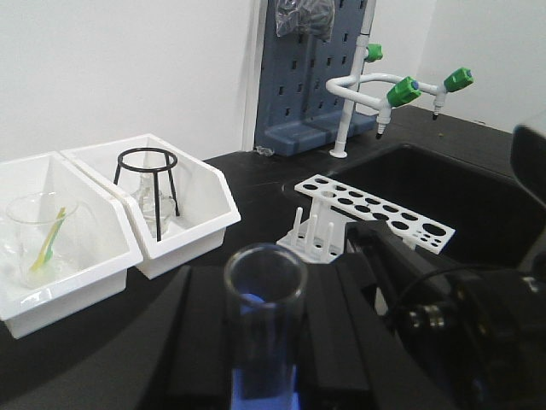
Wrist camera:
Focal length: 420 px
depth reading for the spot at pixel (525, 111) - 1.39 metres
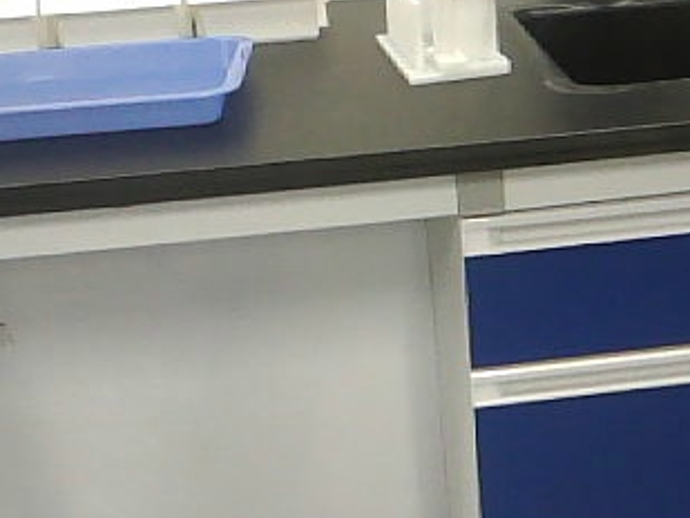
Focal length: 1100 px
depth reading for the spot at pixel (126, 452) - 1.40 metres
